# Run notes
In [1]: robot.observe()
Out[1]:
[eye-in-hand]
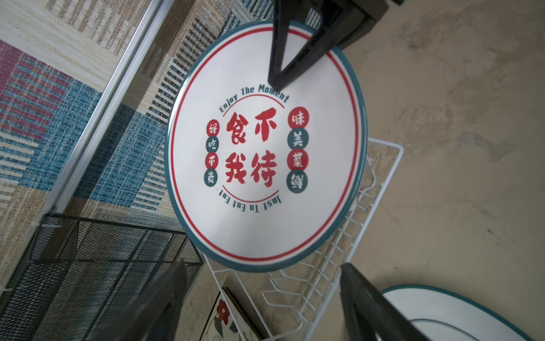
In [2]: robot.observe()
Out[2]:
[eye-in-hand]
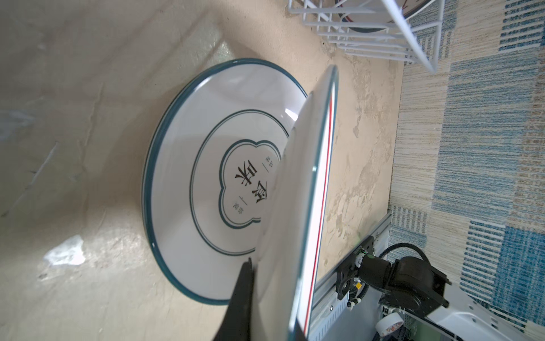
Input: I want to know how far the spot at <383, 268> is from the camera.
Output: 40.1 centimetres
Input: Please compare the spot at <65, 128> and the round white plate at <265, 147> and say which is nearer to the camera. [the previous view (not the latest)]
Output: the round white plate at <265, 147>
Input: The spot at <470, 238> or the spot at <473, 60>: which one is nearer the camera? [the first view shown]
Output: the spot at <470, 238>
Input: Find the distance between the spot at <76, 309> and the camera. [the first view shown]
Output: 47.9 centimetres
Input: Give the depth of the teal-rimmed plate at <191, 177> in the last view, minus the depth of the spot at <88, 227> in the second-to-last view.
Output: -29.8 centimetres
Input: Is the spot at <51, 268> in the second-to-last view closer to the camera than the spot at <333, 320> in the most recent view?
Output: yes
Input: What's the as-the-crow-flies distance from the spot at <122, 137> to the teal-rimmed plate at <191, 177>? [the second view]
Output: 5.0 centimetres
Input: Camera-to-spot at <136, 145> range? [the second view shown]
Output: 12.9 centimetres
